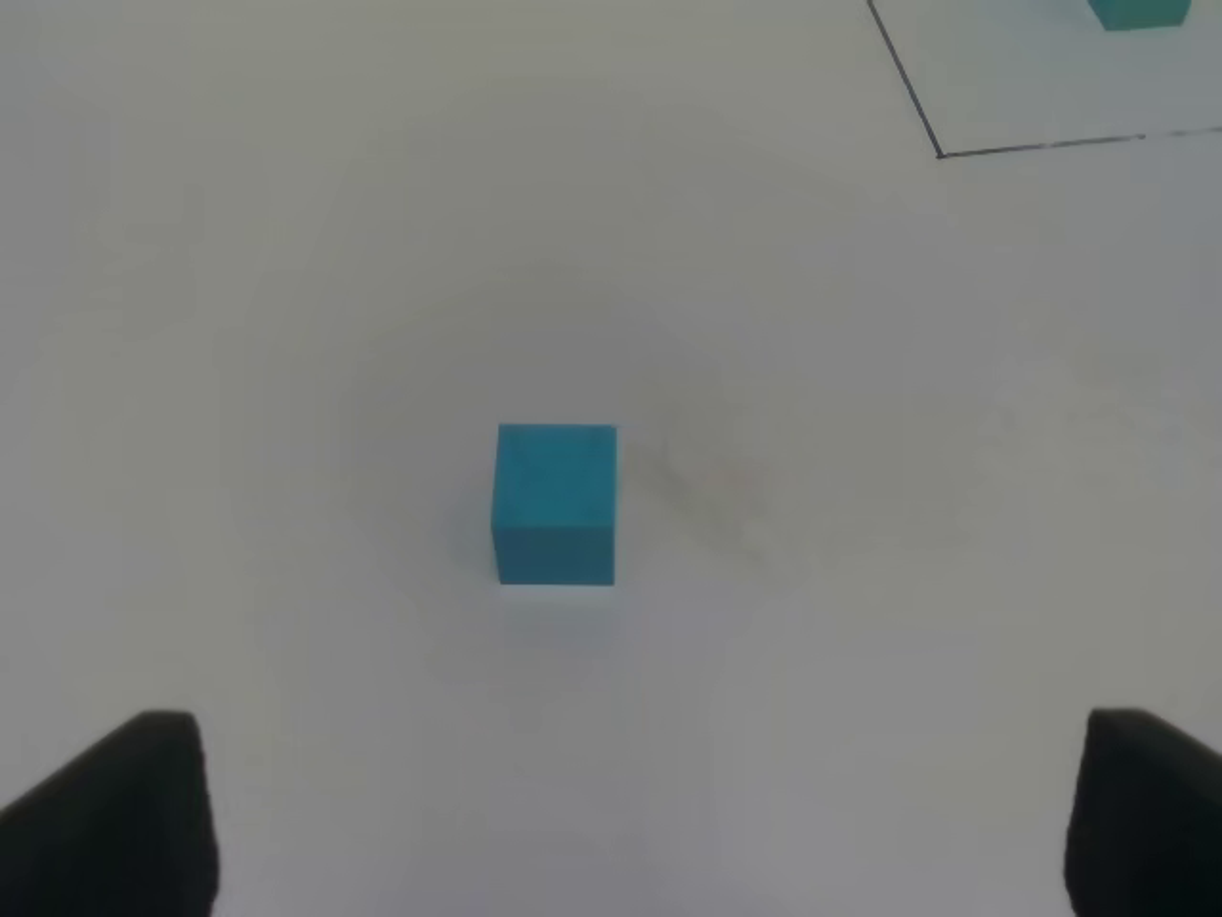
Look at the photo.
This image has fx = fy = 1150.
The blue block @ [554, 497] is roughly 3.8 centimeters across.
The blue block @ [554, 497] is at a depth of 36.5 centimeters.
